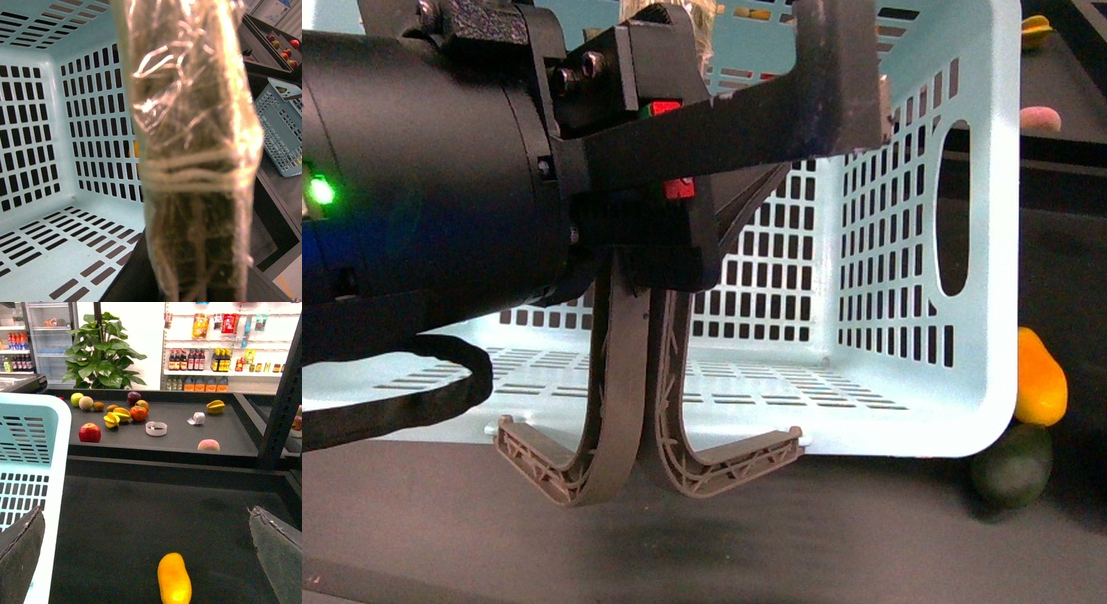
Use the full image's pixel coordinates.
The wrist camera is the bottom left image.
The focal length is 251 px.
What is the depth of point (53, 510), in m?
0.285
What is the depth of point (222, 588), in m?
0.521
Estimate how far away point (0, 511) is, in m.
0.467
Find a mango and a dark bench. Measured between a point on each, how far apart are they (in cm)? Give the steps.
Mango: pixel (174, 579), depth ≈ 48.9 cm
Dark bench: pixel (127, 522), depth ≈ 68.7 cm
Offset across the image ≈ 10.6 cm
Depth offset = 68.7 − 48.9 = 19.8 cm
Distance = √(offset across the image² + depth offset²) = √(10.6² + 19.8²) = 22.5 cm
